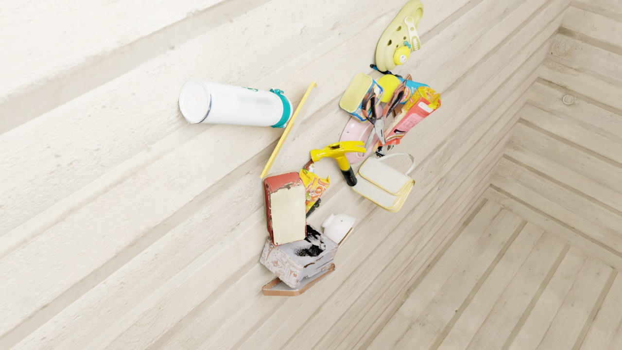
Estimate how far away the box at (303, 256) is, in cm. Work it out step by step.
Edge pixels: (259, 260), (333, 260)
Actual size across the line of sight ≈ 19.7 cm
Size in pixels = 333 - 259 = 74 px
Focal length ≈ 450 px
Depth = focal length * actual size / size in pixels = 450 * 19.7 / 74 = 119.8 cm
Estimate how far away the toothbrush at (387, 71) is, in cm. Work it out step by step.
Edge pixels: (370, 64), (402, 78)
Actual size across the line of sight ≈ 9.0 cm
Size in pixels = sqrt((402 - 370)^2 + (78 - 64)^2) = 35 px
Depth = focal length * actual size / size in pixels = 450 * 9.0 / 35 = 115.7 cm
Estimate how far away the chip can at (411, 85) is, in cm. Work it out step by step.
Edge pixels: (377, 82), (429, 86)
Actual size across the line of sight ≈ 14.2 cm
Size in pixels = sqrt((429 - 377)^2 + (86 - 82)^2) = 52 px
Depth = focal length * actual size / size in pixels = 450 * 14.2 / 52 = 122.9 cm
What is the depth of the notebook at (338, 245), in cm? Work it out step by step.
Edge pixels: (350, 227), (330, 270)
Actual size across the line of sight ≈ 14.5 cm
Size in pixels = sqrt((350 - 330)^2 + (270 - 227)^2) = 47 px
Depth = focal length * actual size / size in pixels = 450 * 14.5 / 47 = 138.8 cm
